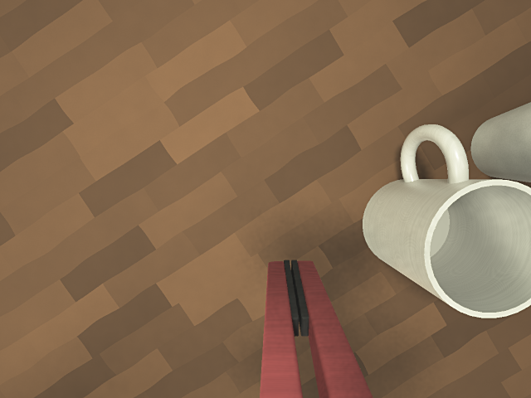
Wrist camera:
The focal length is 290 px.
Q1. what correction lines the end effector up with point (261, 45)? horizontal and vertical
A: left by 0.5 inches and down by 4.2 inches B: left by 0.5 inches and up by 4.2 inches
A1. B

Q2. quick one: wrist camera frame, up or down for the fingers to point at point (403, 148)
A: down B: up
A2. B

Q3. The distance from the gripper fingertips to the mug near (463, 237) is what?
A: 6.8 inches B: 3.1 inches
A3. A

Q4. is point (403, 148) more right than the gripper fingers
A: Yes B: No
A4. A

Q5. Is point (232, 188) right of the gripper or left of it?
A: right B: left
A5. B

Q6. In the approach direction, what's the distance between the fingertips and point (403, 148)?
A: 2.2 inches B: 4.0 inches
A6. B

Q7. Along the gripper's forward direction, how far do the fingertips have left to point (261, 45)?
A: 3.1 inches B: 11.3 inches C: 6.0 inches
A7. C

